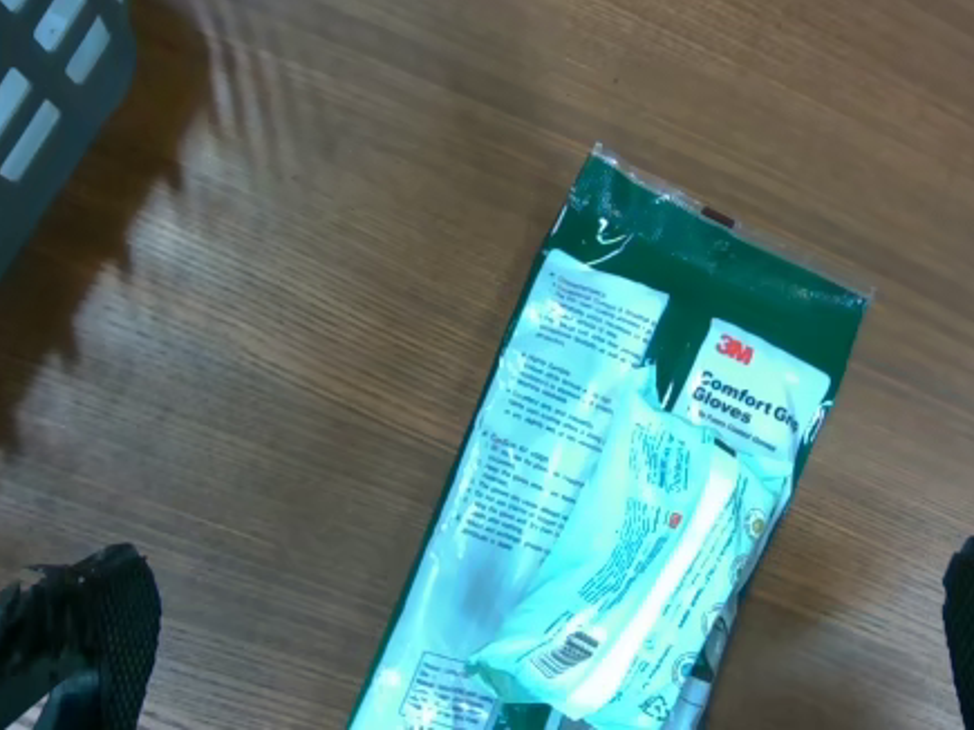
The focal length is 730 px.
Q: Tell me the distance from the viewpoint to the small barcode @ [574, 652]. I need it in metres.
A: Around 0.239 m
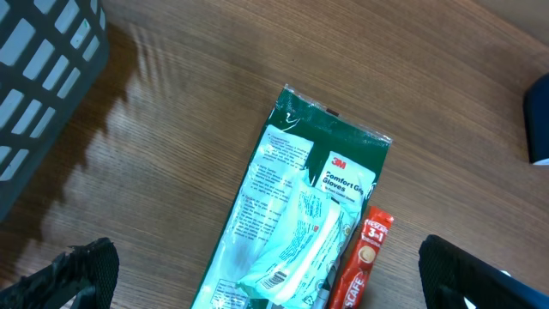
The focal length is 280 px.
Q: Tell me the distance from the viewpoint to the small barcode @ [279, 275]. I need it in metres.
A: Around 0.239 m
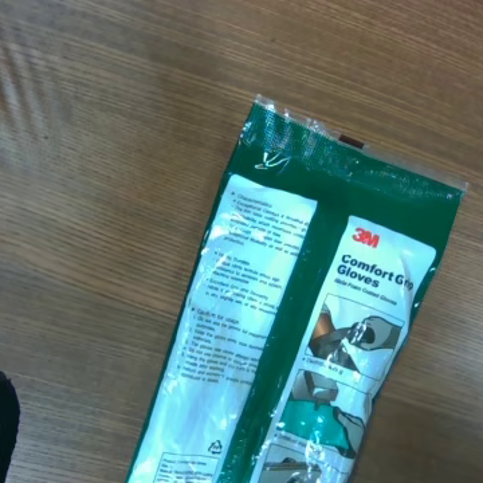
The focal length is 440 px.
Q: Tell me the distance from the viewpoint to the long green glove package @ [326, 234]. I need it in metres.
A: Around 0.247 m
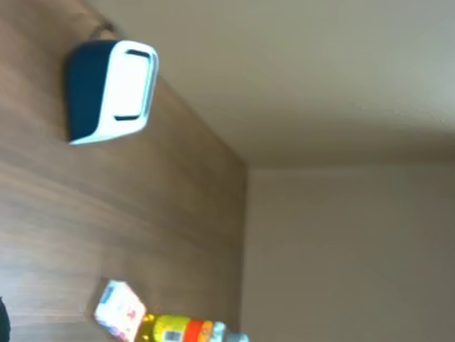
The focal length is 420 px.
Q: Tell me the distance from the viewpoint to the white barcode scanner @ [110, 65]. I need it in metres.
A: Around 0.453 m
